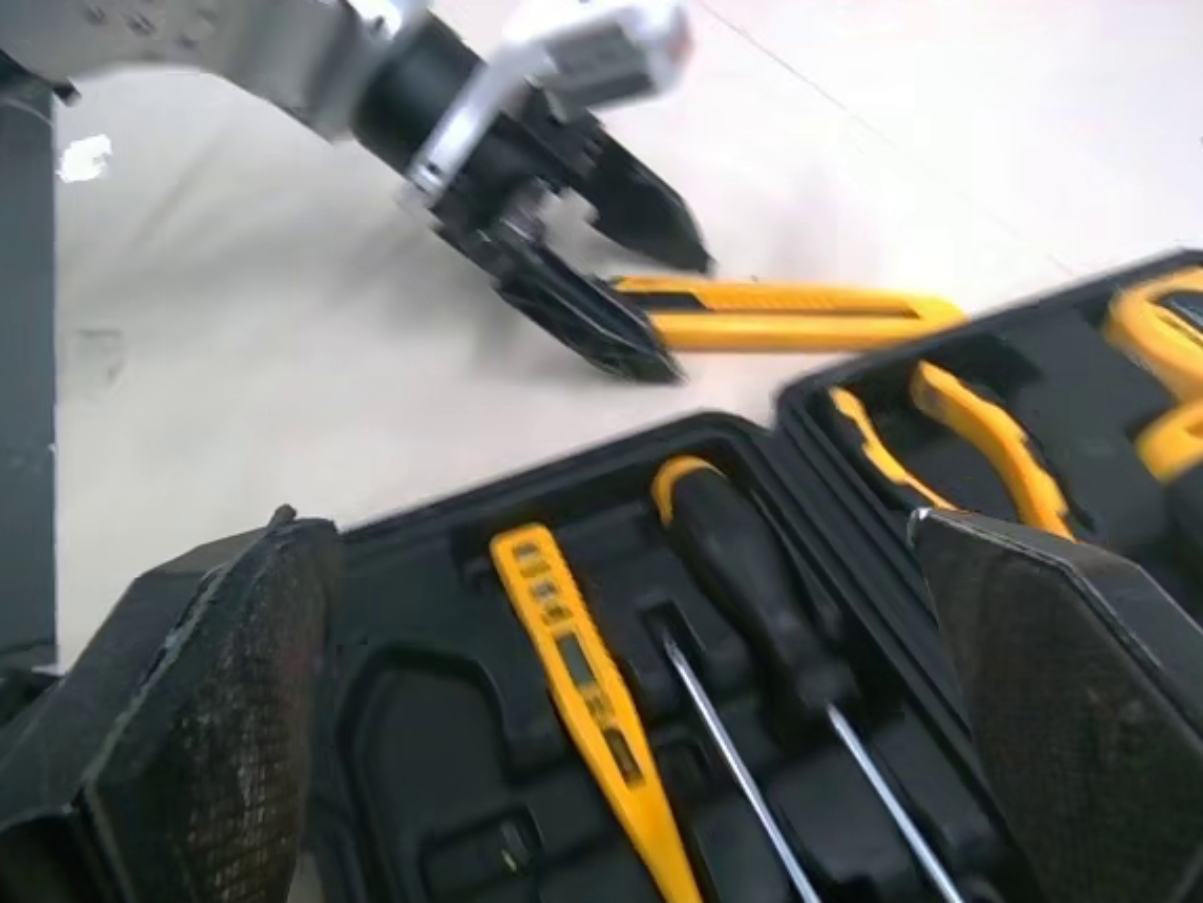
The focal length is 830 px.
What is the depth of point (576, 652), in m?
0.212
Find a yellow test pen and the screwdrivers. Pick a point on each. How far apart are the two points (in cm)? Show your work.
Yellow test pen: pixel (591, 708), depth ≈ 20.3 cm
Screwdrivers: pixel (748, 582), depth ≈ 21.7 cm
Offset in the image plane ≈ 5.1 cm
Depth offset = 21.7 - 20.3 = 1.4 cm
Distance = sqrt(offset in the image plane^2 + depth offset^2) = sqrt(5.1^2 + 1.4^2) = 5.3 cm
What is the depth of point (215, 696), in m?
0.063
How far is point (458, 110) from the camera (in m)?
0.264
